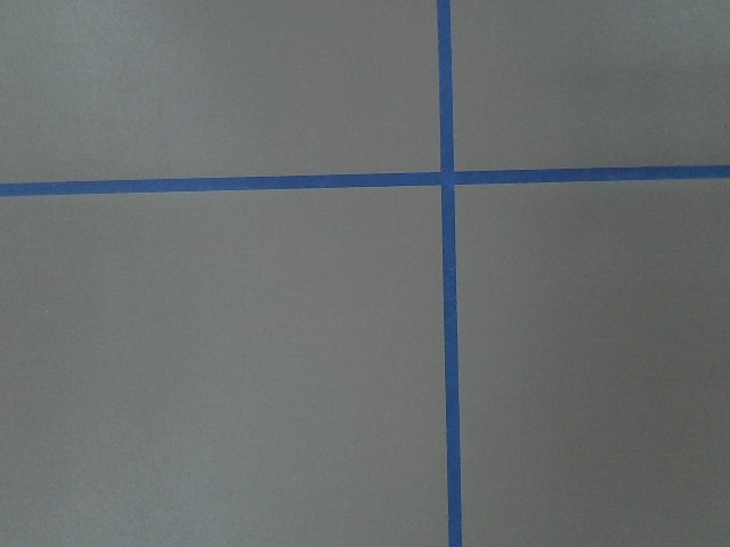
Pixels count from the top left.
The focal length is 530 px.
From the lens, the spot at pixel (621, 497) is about 0.385 m away.
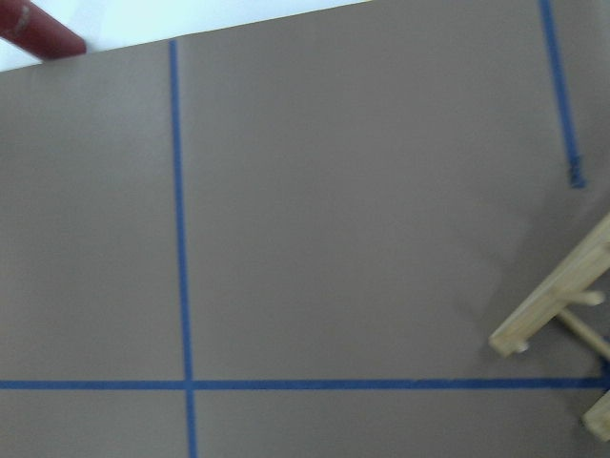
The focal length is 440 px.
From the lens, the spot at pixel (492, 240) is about 0.413 m away.
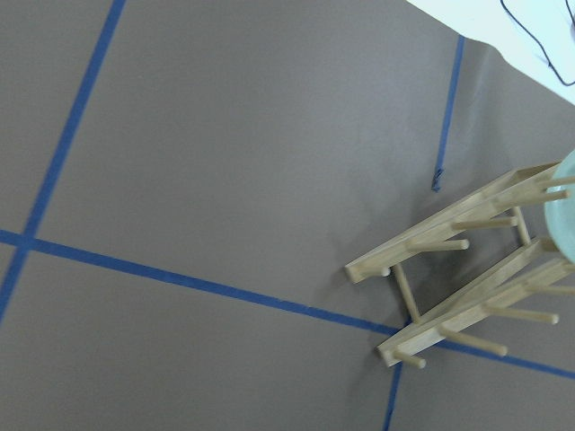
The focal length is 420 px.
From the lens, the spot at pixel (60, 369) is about 0.344 m away.
